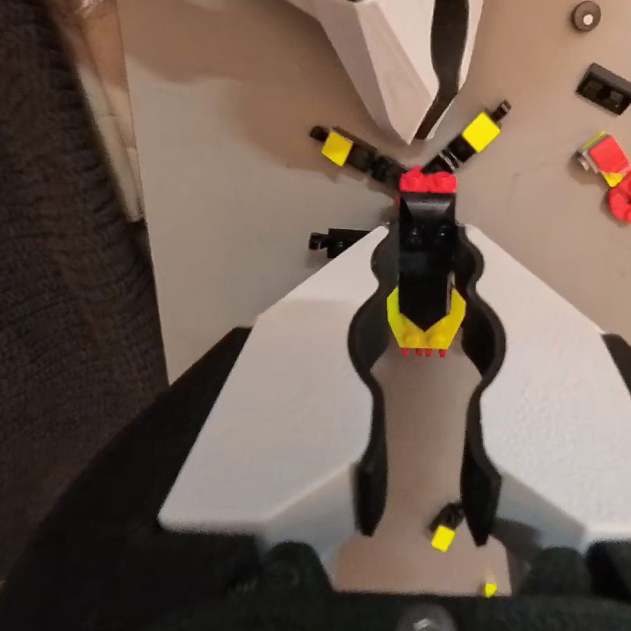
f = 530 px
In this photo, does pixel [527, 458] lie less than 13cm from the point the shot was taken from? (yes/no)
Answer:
yes
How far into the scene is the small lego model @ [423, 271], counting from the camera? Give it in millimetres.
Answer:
153mm
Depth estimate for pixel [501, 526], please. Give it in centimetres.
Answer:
7.3cm
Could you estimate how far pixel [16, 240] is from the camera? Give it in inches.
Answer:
8.3in
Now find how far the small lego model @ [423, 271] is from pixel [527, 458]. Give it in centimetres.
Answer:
9.1cm
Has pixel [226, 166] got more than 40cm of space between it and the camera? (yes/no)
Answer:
no
